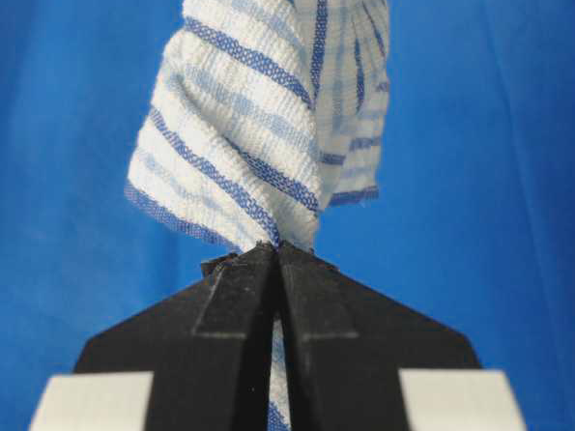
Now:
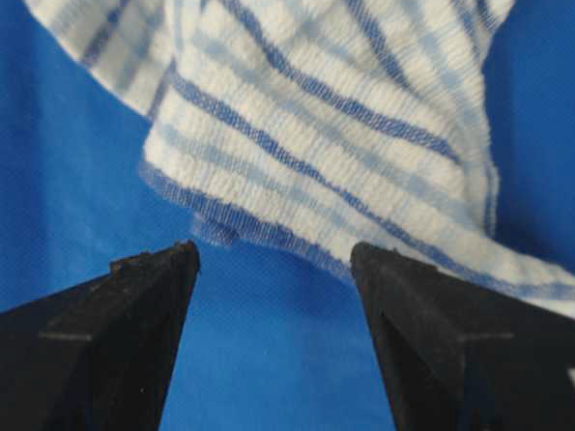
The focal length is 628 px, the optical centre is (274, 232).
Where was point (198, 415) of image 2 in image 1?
out of view
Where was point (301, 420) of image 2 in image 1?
out of view
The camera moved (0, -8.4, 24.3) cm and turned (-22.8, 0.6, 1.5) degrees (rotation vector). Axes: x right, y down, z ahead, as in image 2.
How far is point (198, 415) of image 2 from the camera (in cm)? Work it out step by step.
Same point in image 1: out of view, so can't triangulate
Depth ≈ 21.6 cm
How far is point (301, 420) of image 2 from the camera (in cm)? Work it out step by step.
Same point in image 1: out of view, so can't triangulate
Depth ≈ 21.6 cm
